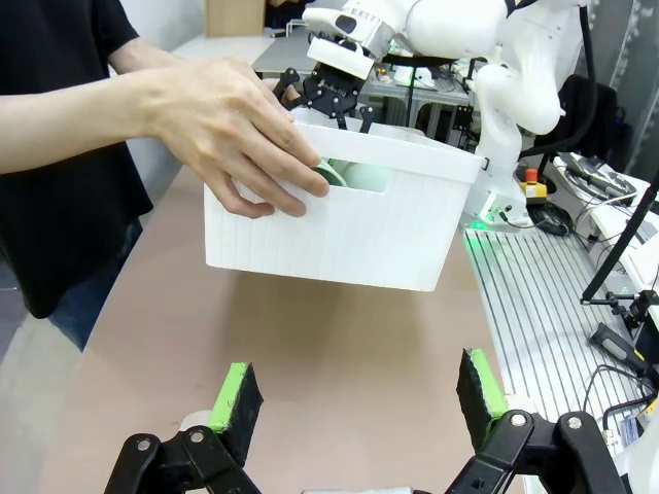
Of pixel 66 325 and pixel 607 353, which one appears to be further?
pixel 607 353

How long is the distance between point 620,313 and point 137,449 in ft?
3.387

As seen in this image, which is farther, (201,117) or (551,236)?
(551,236)

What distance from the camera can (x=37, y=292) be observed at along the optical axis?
51.3 centimetres

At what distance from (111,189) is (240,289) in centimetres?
32.1

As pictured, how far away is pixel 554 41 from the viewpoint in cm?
57.2

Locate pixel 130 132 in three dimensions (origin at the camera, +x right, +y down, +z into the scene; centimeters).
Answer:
(-16.6, -10.1, 26.8)

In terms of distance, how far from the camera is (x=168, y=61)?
0.586 m

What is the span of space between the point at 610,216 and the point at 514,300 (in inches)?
19.61

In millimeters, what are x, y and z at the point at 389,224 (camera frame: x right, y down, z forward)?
(57, -28, 359)

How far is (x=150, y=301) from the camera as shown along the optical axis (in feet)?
1.730

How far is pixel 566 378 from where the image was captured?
632 millimetres

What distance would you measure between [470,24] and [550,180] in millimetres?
907

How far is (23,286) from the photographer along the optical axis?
495mm

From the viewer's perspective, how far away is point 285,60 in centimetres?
186.2

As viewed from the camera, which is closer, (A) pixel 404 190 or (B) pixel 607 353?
(A) pixel 404 190

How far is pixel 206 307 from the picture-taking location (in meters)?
0.532

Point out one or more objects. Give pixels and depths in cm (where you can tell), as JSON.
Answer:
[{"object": "basket", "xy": [340, 232], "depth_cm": 36.2}, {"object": "cup", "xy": [355, 175]}]
